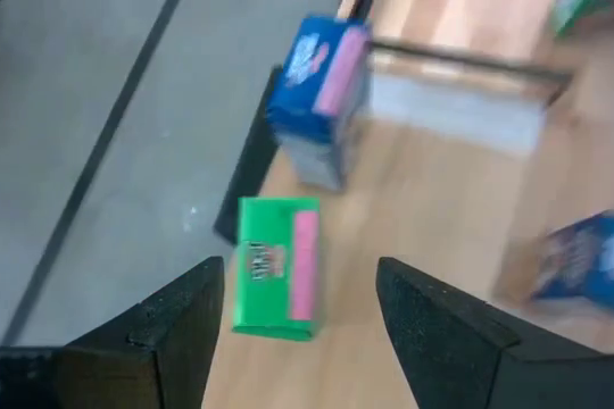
Compared with the jaws, the blue box at (321, 97) is off to the right.
Ignoring sideways offset, the blue box at (321, 97) is ahead of the fingertips along the gripper's axis by 4 in.
From the fingertips, the distance to the green cereal box at (276, 269) comes to 3 in.
